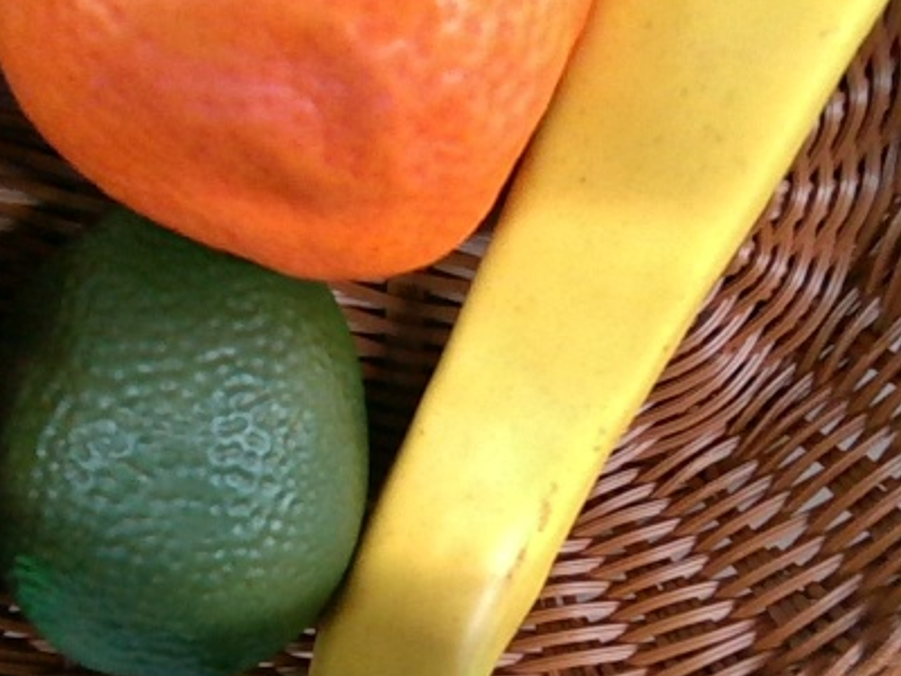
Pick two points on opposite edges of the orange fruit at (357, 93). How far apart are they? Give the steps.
True size ≈ 6.3 cm
Edge pixels: (14, 93), (550, 93)
Size in the image = 550 - 14 = 536 px
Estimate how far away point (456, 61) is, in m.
0.09
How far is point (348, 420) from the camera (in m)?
0.14
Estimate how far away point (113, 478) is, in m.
0.12
